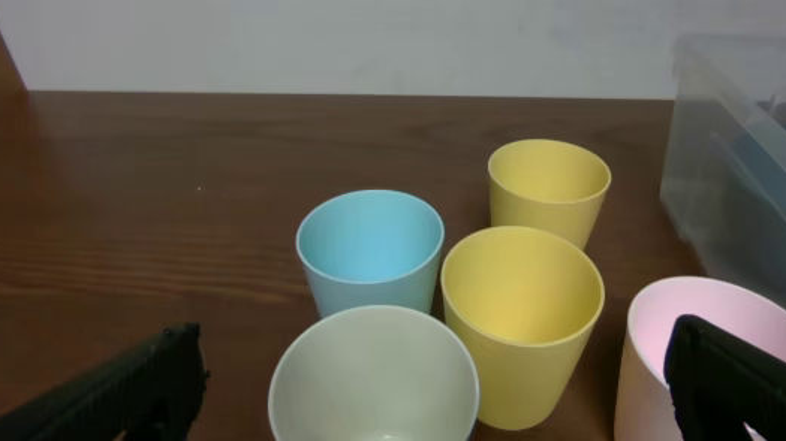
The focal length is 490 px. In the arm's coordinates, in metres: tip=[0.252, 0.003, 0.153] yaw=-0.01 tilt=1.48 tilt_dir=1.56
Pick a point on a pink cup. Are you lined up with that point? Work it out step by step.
Pink cup: pixel (737, 308)
Where the gripper would land if lowered straight down: below the picture
Gap right in the picture ≈ 0.145 m
Gap up in the picture ≈ 0.091 m
Picture right, in the arm's axes = (cos(yaw), sin(yaw)) = (cos(-0.01), sin(-0.01)) = (1.000, -0.010)
Picture up, in the arm's axes = (-sin(yaw), cos(yaw)) = (0.010, 1.000)
Move = gap right × picture right + gap up × picture up = 0.145 × (1.000, -0.010) + 0.091 × (0.010, 1.000) = (0.146, 0.090) m
Goal = tip + move = (0.252, 0.003) + (0.146, 0.090) = (0.398, 0.093) m
Length of the move = √(0.146² + 0.090²) = 0.172 m
Lined up (within 0.02 m)? 0.172 ≥ 0.02, so no
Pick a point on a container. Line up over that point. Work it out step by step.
Container: pixel (783, 97)
Where the gripper would land if lowered straight down: below the picture
Gap right in the picture ≈ 0.287 m
Gap up in the picture ≈ 0.295 m
Picture right, in the arm's axes = (cos(yaw), sin(yaw)) = (cos(-0.01), sin(-0.01)) = (1.000, -0.010)
Picture up, in the arm's axes = (-sin(yaw), cos(yaw)) = (0.010, 1.000)
Move = gap right × picture right + gap up × picture up = 0.287 × (1.000, -0.010) + 0.295 × (0.010, 1.000) = (0.290, 0.292) m
Goal = tip + move = (0.252, 0.003) + (0.290, 0.292) = (0.542, 0.295) m
Length of the move = √(0.290² + 0.292²) = 0.412 m
Already lined up (within 0.02 m)? 0.412 ≥ 0.02, so no
